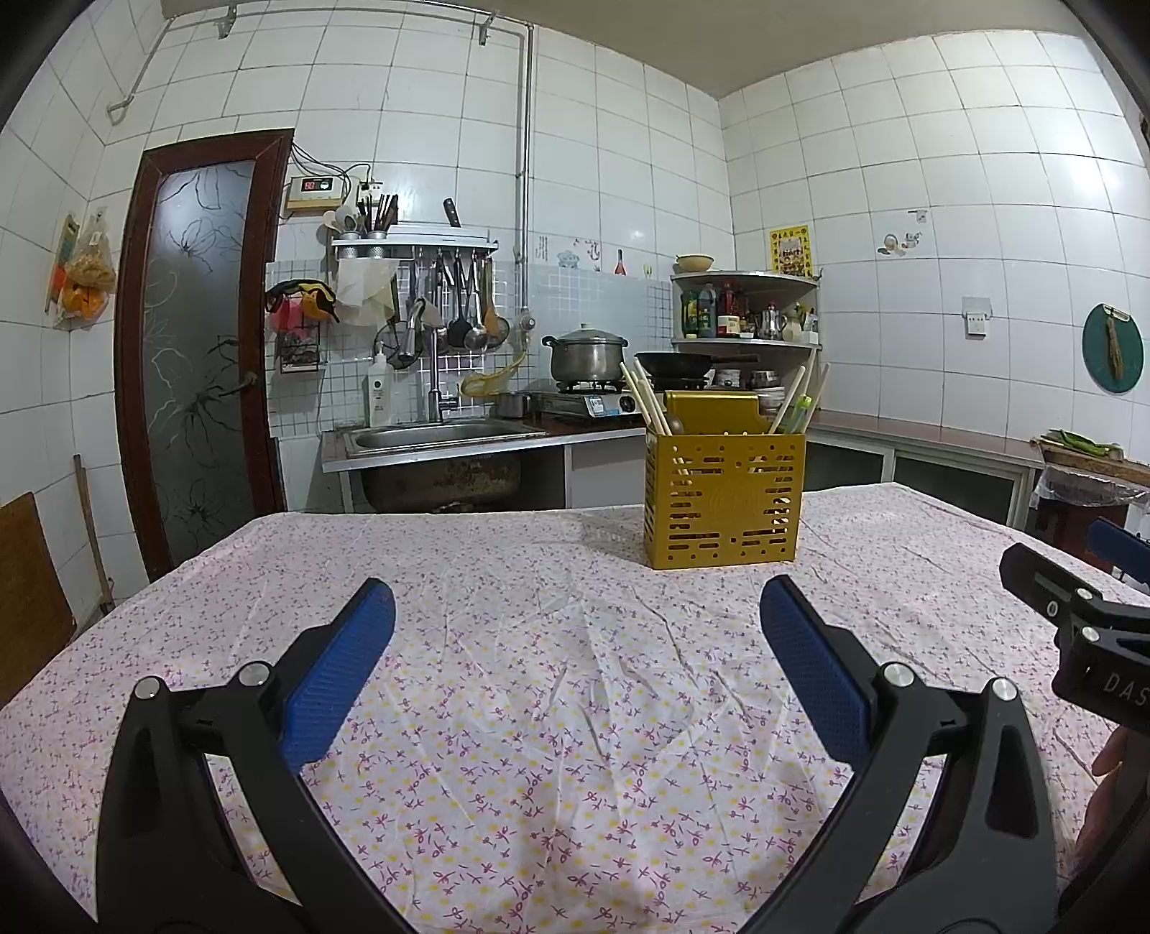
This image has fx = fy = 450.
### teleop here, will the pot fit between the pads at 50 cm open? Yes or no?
yes

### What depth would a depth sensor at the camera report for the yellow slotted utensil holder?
roughly 40.0 cm

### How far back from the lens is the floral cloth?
roughly 28.8 cm

